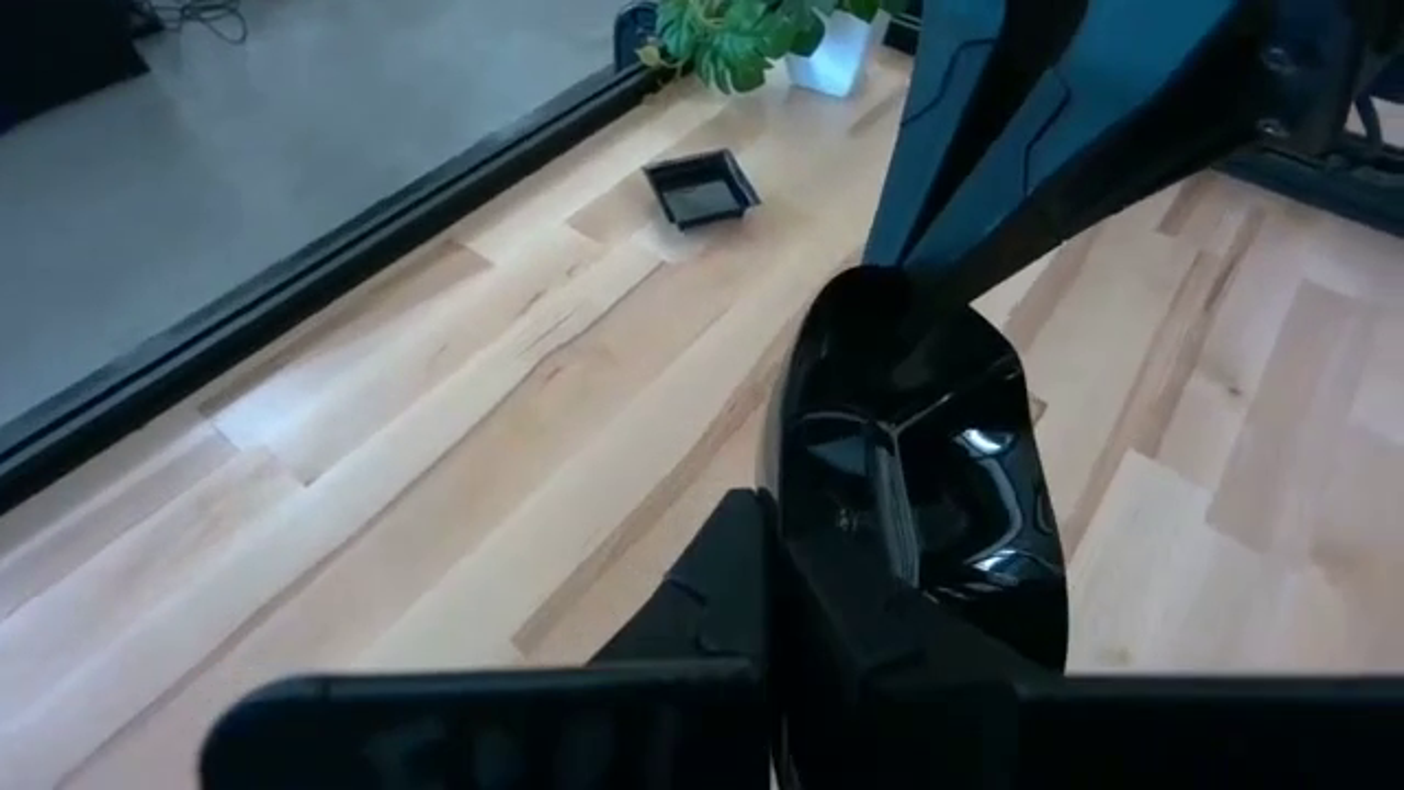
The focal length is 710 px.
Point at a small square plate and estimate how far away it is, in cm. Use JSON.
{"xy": [705, 189], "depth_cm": 47.1}
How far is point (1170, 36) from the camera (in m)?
0.097
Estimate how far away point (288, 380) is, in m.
0.381
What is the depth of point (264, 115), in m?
2.072
